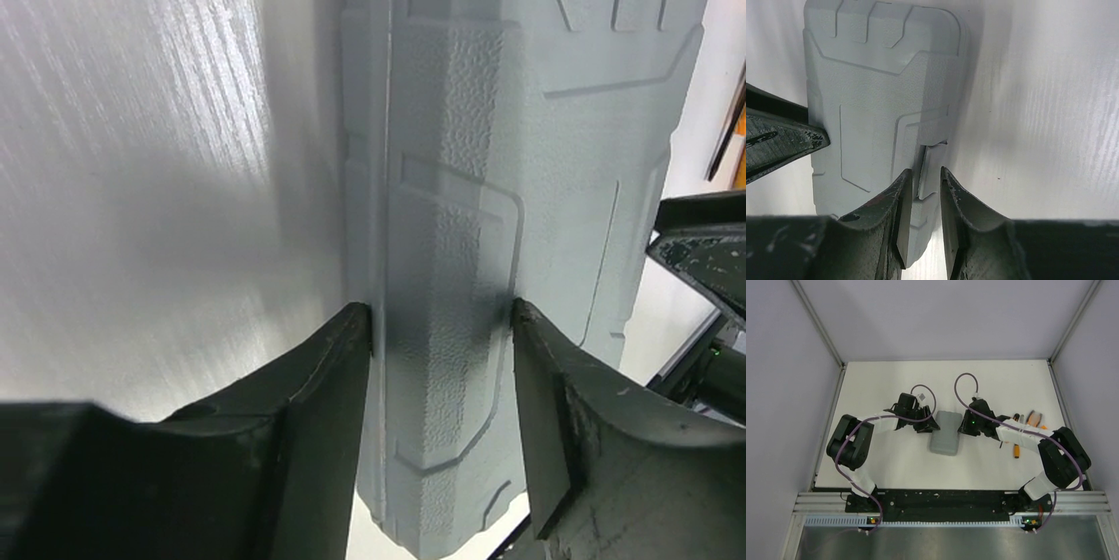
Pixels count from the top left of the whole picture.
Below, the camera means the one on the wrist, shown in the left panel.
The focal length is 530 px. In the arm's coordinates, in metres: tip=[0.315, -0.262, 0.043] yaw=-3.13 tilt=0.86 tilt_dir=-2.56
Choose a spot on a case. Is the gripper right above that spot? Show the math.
Case: pixel (537, 113)
Going straight down, the gripper lands at: (439, 315)
Gap right in the picture ~ 0.017 m
Gap up in the picture ~ 0.057 m
Picture right, in the arm's axes = (cos(yaw), sin(yaw)) = (cos(-3.13), sin(-3.13)) = (-1.000, -0.012)
Picture up, in the arm's axes = (-sin(yaw), cos(yaw)) = (0.012, -1.000)
Move = gap right * picture right + gap up * picture up = 0.017 * (-1.000, -0.012) + 0.057 * (0.012, -1.000) = (-0.016, -0.057) m
Target = tip + move = (0.315, -0.262) + (-0.016, -0.057) = (0.299, -0.319) m
Length of the move = sqrt((-0.016)**2 + (-0.057)**2) = 0.059 m
Lined up (within 0.02 m)? 0.059 >= 0.02, so no
